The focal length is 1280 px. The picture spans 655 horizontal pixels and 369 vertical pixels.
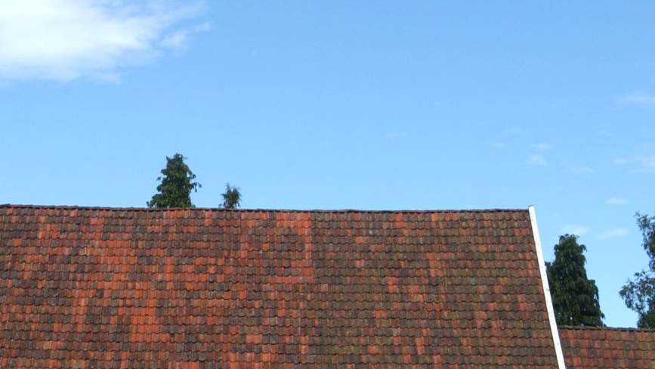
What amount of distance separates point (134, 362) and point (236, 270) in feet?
12.5

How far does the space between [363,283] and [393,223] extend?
2.42 metres

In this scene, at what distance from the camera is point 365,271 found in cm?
3057

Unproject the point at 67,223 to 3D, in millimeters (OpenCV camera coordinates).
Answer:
(-6467, 961, 31376)

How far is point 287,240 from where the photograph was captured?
31354 millimetres

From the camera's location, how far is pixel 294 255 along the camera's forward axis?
30914 millimetres

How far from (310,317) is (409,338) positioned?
229cm

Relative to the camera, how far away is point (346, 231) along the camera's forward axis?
31731mm

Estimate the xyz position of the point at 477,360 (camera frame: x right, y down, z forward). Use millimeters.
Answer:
(3286, 3885, 28439)

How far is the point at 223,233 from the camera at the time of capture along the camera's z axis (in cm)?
3148

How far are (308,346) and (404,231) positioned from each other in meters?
4.68

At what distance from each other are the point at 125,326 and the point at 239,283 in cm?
299

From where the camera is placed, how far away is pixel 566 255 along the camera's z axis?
164 ft

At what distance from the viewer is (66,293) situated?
2933 centimetres

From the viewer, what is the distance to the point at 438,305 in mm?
29742

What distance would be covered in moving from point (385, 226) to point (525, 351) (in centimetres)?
516

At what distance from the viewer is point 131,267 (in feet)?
99.3

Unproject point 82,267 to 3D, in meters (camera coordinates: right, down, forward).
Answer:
(-5.85, 1.97, 30.11)
